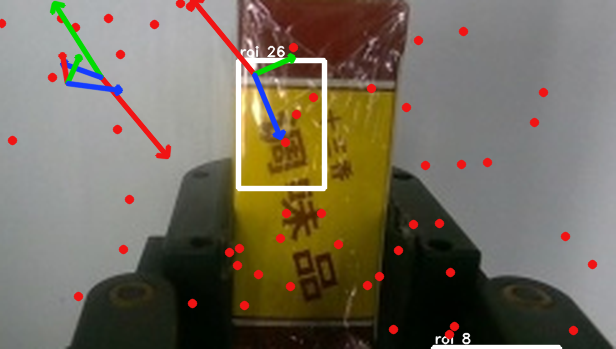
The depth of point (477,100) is 0.213 m.
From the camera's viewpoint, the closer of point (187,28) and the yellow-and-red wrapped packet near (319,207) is the yellow-and-red wrapped packet near (319,207).
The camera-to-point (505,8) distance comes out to 0.205 m.
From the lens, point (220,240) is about 0.078 m away.
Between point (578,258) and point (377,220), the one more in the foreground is point (377,220).
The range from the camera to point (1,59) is 0.185 m.
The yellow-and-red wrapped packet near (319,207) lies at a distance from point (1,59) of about 0.154 m.
